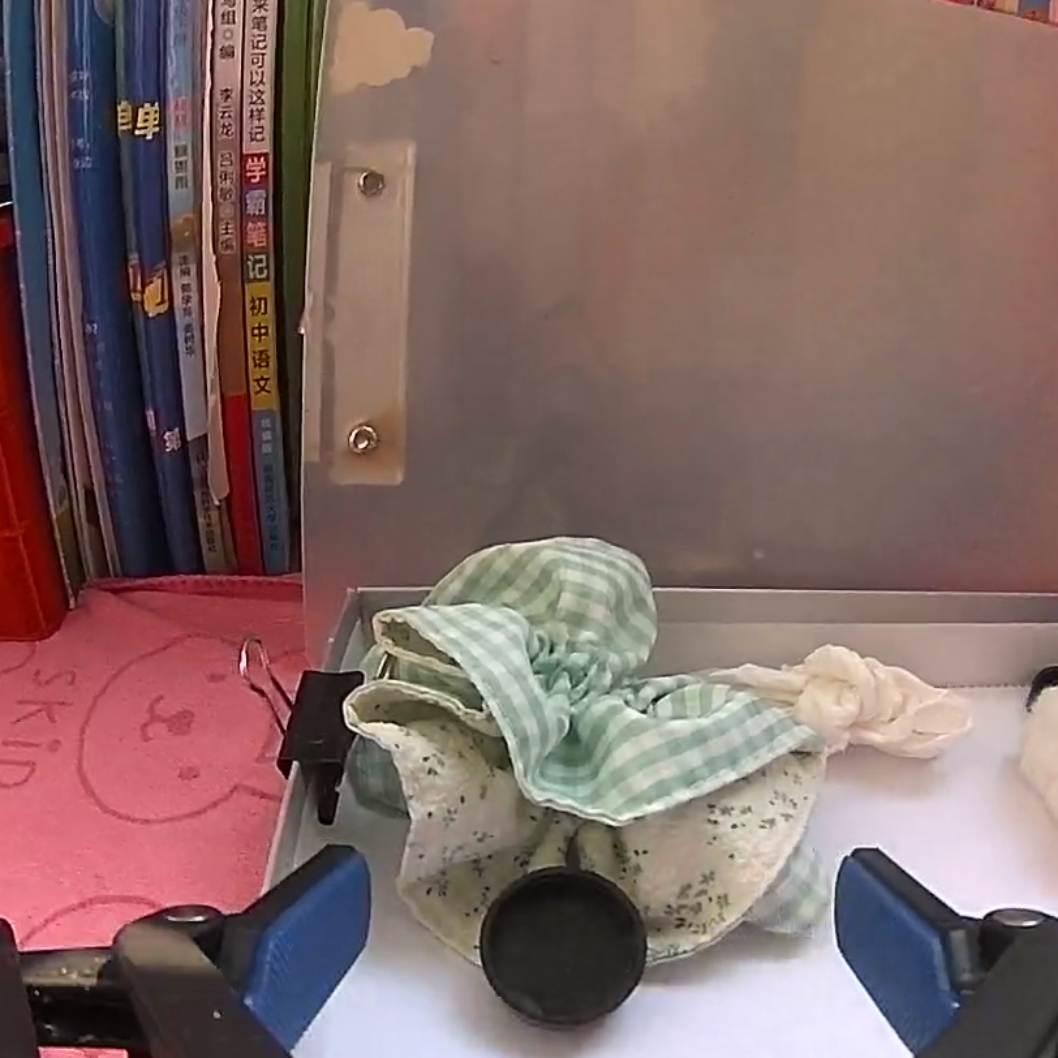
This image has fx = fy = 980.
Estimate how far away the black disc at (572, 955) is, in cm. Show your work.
Physical size ≈ 3.3 cm
Edges: (506, 890), (620, 1003)
Size in pixels = √((620 - 506)² + (1003 - 890)²) = 161 px
Depth = focal length × physical size / size in pixels = 980 × 3.3 / 161 = 20.1 cm
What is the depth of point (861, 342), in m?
0.279
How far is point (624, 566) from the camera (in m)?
0.244
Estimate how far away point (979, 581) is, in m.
0.301
